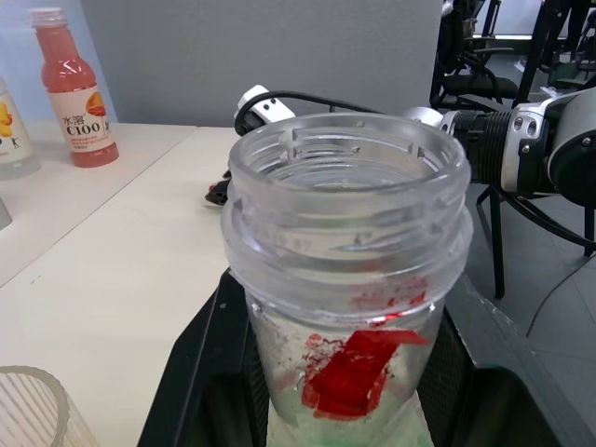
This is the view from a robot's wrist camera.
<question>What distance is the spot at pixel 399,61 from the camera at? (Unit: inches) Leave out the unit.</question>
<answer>22.4</answer>
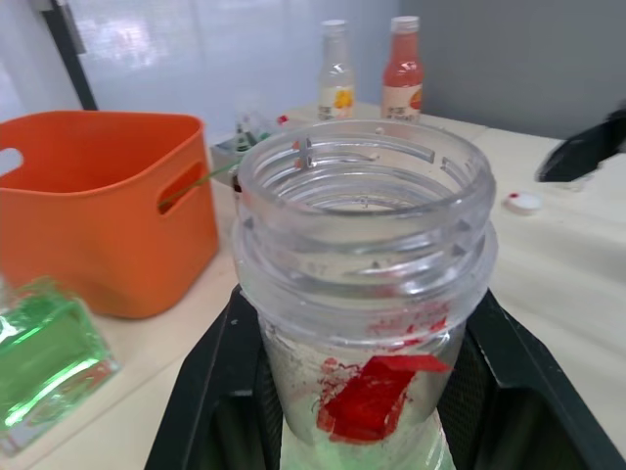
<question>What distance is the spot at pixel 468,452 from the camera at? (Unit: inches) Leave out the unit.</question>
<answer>2.6</answer>
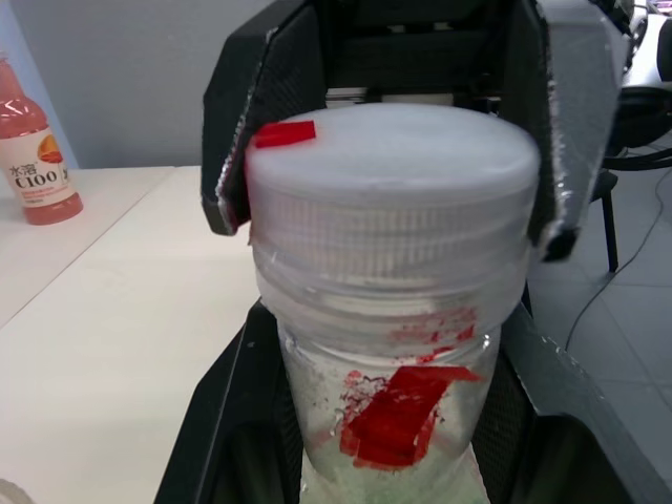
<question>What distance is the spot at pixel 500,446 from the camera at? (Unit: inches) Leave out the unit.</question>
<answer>2.5</answer>
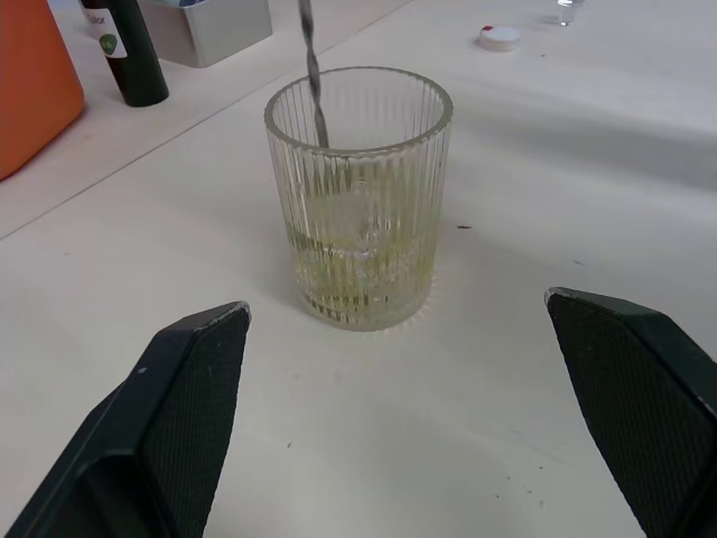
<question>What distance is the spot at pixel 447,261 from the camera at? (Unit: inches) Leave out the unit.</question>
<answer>9.4</answer>
